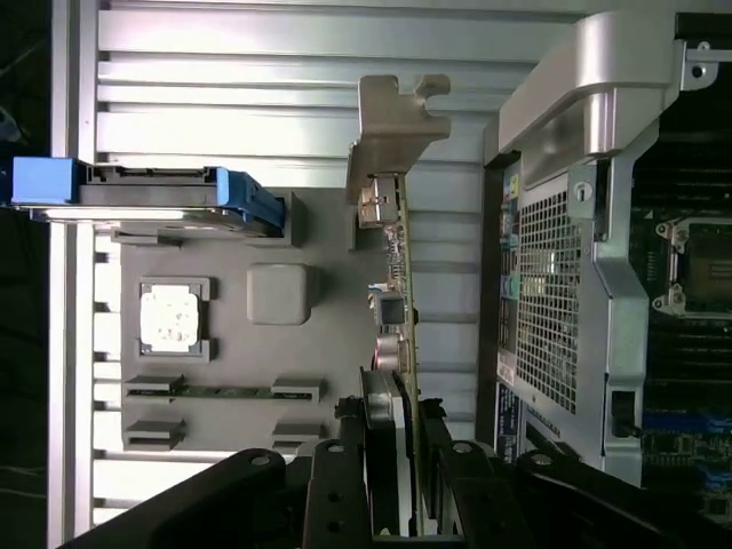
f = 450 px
Q1. From the viewpoint of this shot, is the ribbed silver aluminium tabletop seen at x=285, y=69 under 60 centimeters away?
A1. Yes

Q2. Please identify which of the point at x=26, y=273 and the point at x=689, y=252 is nearest the camera. Tell me briefly.
A2. The closer one is the point at x=689, y=252.

Q3. Could you estimate how far the point at x=344, y=222 is from the camera? In cm, please. Tell me briefly.
A3. I'd say 35.0 centimeters.

